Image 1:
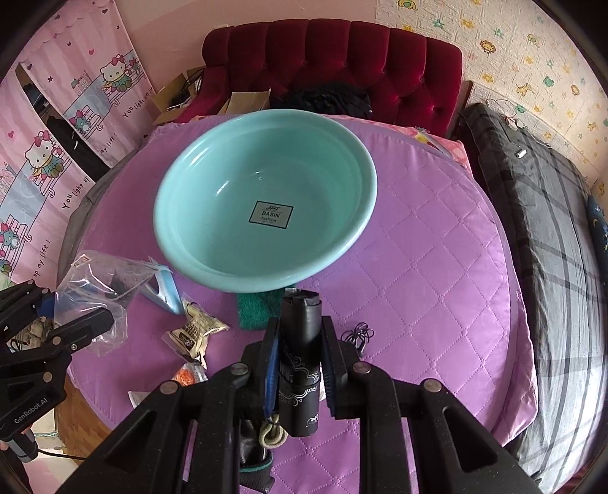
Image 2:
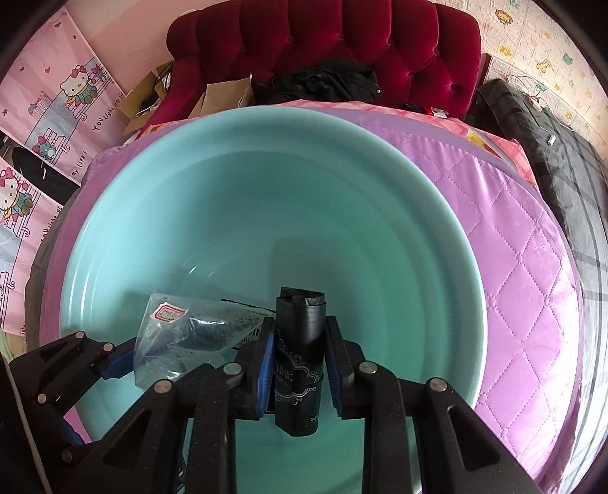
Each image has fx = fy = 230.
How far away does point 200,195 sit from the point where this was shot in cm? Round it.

17 centimeters

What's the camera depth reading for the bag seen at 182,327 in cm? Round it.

12 centimeters

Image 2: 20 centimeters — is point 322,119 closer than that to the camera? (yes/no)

Yes

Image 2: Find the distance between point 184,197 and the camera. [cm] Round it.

17 centimeters

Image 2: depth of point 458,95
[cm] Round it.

57 centimeters

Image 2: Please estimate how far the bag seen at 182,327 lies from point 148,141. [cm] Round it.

32 centimeters

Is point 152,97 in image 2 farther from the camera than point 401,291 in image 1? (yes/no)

Yes

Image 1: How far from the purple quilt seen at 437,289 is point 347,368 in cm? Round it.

25 centimeters

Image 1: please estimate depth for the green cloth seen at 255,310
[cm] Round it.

28 centimeters

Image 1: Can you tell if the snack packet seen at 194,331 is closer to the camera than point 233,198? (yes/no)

Yes

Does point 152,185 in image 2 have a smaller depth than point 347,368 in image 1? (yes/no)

No

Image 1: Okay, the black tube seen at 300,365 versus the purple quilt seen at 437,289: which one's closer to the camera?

The black tube

